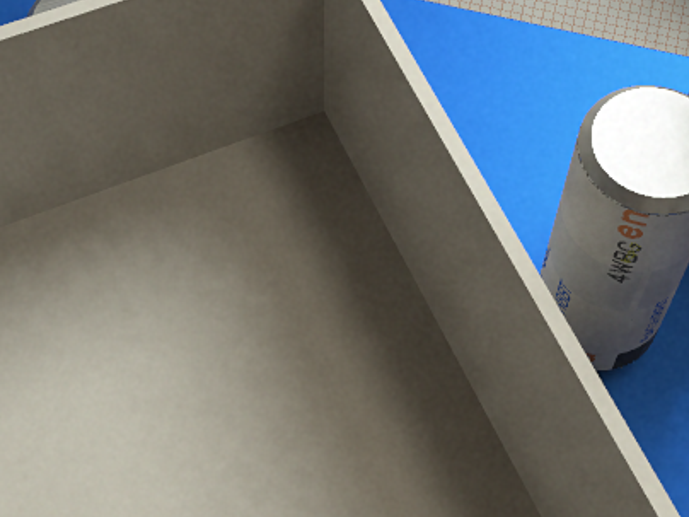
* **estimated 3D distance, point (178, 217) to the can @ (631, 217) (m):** 0.219
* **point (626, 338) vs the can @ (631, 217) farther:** point (626, 338)
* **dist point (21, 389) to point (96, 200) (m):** 0.092
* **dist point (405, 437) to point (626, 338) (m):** 0.096
